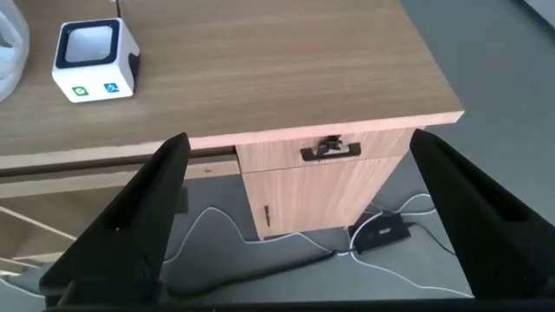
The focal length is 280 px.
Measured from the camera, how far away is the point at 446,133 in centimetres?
136.0

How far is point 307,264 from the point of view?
3.323 ft

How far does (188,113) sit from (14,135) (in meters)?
0.26

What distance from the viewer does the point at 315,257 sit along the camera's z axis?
1023 millimetres

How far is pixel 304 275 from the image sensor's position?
99.8 centimetres

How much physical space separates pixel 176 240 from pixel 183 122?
2.443 ft

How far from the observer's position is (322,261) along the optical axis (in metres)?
1.02

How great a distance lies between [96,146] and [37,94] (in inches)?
6.42

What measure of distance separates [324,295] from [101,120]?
0.89 m

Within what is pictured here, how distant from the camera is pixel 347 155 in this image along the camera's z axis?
0.54 meters

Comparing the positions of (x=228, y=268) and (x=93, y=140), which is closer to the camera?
(x=93, y=140)

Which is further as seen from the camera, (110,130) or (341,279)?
(341,279)

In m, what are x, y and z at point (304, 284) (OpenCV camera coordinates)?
(0.098, 0.452, 0.984)

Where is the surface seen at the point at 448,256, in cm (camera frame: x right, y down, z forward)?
(63.9, 37.8, 104.4)

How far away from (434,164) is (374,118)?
34.6 centimetres

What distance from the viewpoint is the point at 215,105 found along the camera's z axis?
44.6 cm

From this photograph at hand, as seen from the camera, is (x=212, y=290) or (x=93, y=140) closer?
(x=93, y=140)

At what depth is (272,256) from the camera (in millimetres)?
1025

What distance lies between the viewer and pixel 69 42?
0.42 metres

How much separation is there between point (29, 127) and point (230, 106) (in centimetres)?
30.2

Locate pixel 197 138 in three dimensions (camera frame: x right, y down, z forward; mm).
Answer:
(-116, -25, 414)
